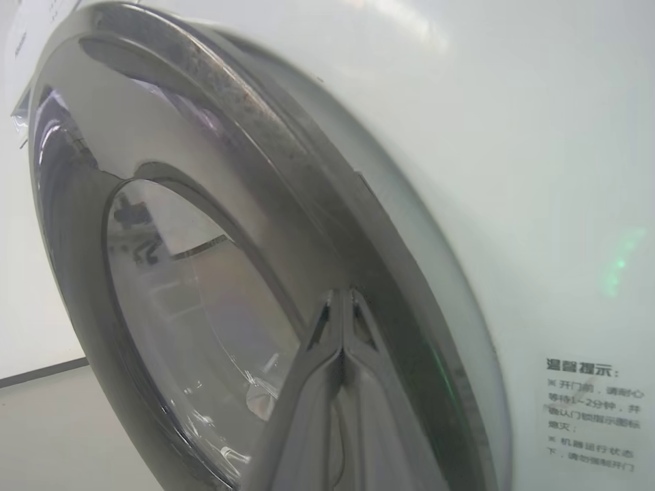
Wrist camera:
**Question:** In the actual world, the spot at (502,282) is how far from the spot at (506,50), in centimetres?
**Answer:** 7.7 cm

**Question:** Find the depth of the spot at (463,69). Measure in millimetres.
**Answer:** 112 mm

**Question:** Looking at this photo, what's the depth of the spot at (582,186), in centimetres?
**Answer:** 10.1 cm

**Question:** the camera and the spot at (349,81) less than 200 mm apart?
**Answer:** yep

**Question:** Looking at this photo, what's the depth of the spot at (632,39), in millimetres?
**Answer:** 85 mm

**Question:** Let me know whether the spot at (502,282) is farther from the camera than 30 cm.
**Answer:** nope

